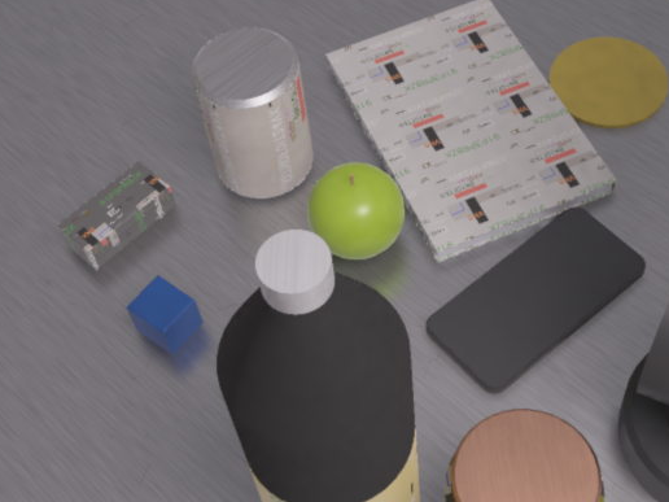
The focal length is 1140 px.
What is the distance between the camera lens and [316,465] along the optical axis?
50.8 centimetres

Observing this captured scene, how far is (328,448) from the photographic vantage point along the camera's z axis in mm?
494

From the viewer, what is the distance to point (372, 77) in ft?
2.94

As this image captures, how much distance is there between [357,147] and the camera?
34.47 inches

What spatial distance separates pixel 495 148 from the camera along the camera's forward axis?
84.7cm

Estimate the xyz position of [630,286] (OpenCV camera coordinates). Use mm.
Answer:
(205, 24, 788)

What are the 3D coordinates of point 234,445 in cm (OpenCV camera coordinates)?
(-6.6, 12.7, 74.8)

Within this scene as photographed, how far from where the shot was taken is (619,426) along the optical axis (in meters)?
0.72

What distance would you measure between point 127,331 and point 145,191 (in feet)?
0.35

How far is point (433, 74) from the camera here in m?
0.89

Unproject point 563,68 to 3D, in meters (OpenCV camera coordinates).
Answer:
(0.180, -0.144, 0.897)

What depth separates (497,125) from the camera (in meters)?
0.86

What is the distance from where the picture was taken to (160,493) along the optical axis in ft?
2.41

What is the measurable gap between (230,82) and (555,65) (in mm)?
276

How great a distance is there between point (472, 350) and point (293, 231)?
1.087ft

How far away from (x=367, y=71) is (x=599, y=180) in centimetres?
20.3
